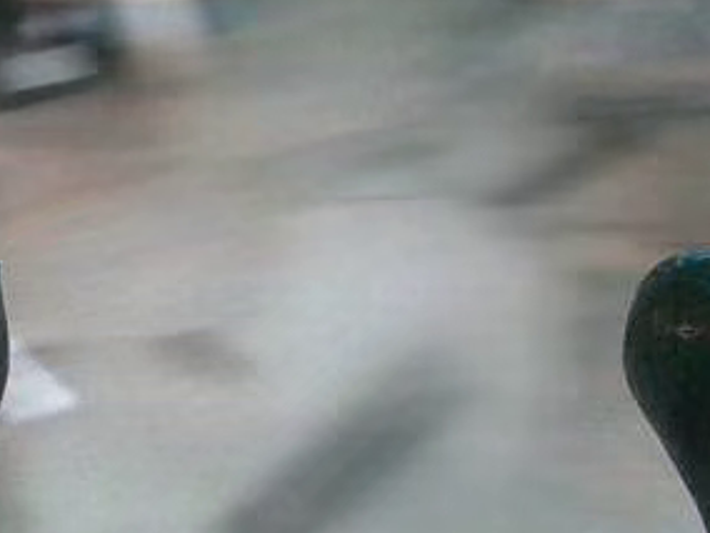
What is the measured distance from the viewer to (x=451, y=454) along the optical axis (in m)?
0.960

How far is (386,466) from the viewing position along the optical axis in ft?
3.169

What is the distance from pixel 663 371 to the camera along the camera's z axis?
0.323 feet

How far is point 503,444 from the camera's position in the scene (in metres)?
0.953

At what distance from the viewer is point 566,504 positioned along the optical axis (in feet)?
2.975

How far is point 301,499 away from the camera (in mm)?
965

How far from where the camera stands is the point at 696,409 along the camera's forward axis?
94mm

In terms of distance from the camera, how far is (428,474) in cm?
95.1

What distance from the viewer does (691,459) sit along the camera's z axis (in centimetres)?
9.7
